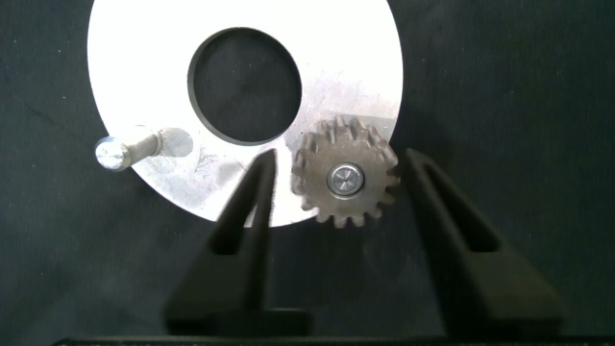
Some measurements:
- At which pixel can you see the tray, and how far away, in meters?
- I can't spot any tray.
- Point to a white disc.
- [356, 58]
- Quick one: depth of pixel [365, 248]?
- About 0.175 metres.
- What's the 3D distance pixel [374, 304] to pixel [248, 151]?
- Best guess: 0.119 metres.
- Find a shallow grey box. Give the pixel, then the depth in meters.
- The camera can't see the shallow grey box from here.
